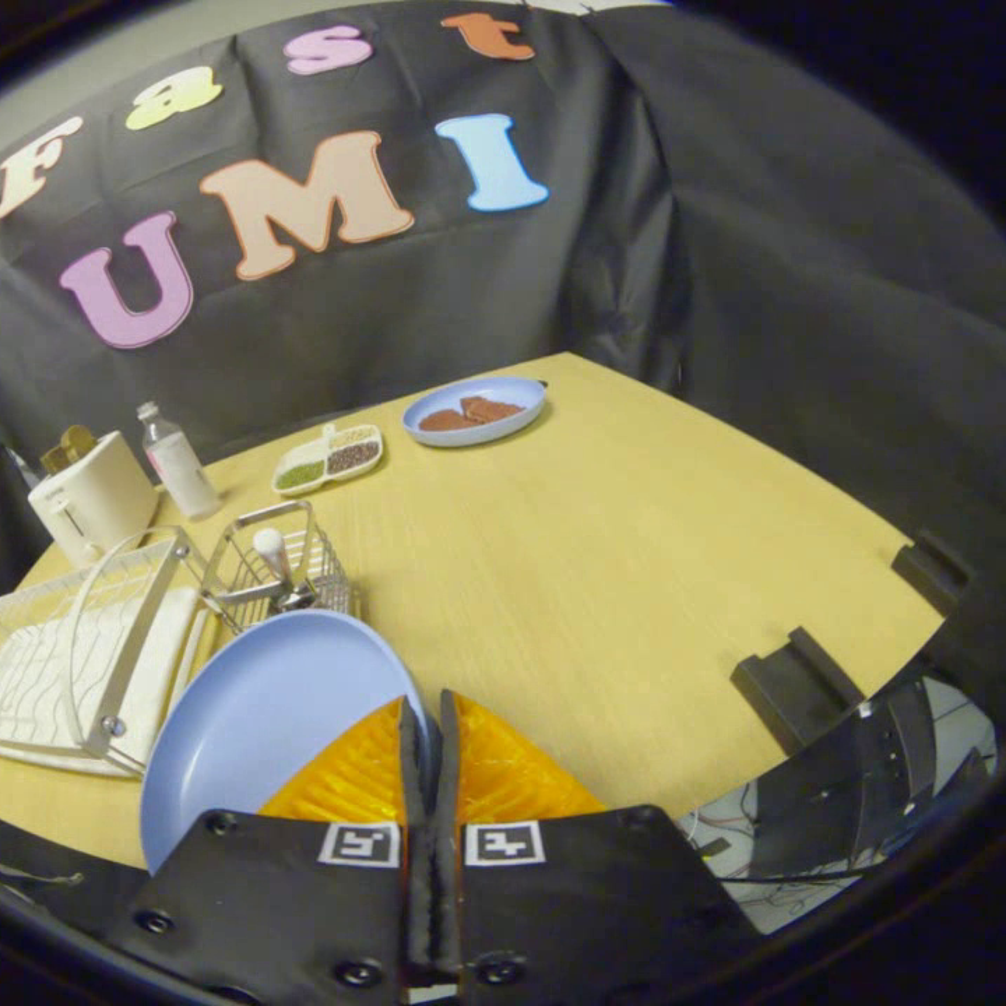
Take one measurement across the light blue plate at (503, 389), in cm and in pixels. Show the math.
Real span ≈ 20.1 cm
Edges: (403, 425), (545, 397)
Span in pixels = sqrt((545 - 403)^2 + (425 - 397)^2) = 145 px
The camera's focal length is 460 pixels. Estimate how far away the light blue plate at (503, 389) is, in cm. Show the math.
Depth = focal length * real span / span in pixels = 460 * 20.1 / 145 = 63.8 cm
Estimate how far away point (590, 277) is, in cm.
73.3
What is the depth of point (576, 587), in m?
0.329
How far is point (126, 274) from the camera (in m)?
0.626
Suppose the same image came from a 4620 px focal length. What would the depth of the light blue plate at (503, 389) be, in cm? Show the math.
Depth = focal length * real span / span in pixels = 4620 * 20.1 / 145 = 640.4 cm
